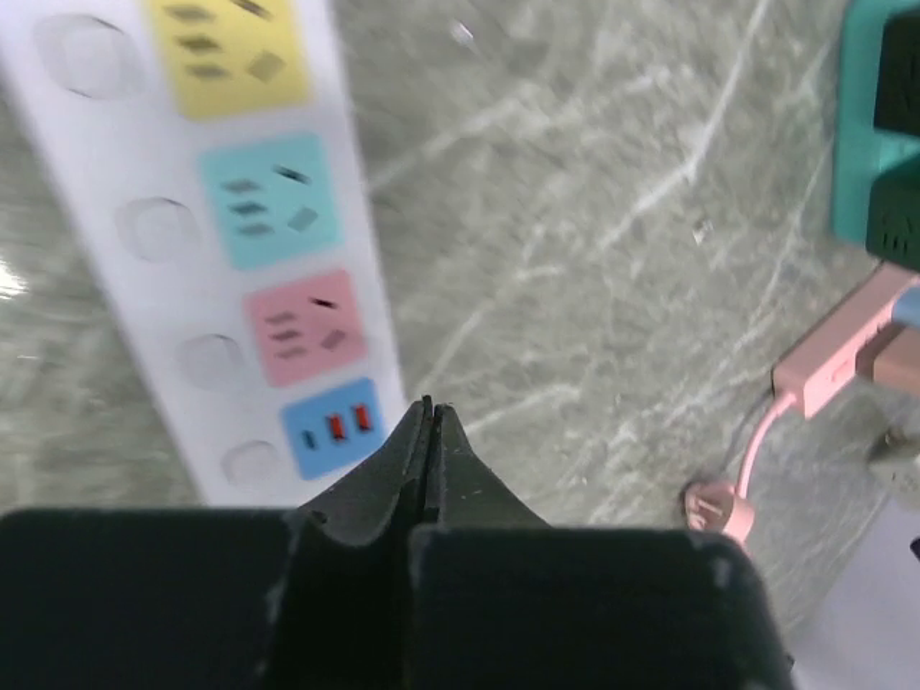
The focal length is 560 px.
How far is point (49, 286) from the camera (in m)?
0.169
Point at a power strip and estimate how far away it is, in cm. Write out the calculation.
Location: (190, 128)
Edge pixels: (92, 264), (369, 212)
Apparent span = √((369 − 92)² + (264 − 212)²) = 282 px
Actual span ≈ 8.3 cm
Distance = focal length × actual span ÷ apparent span = 560 × 8.3 ÷ 282 = 16.5 cm
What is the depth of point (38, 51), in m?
0.134
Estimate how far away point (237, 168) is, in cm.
16.4
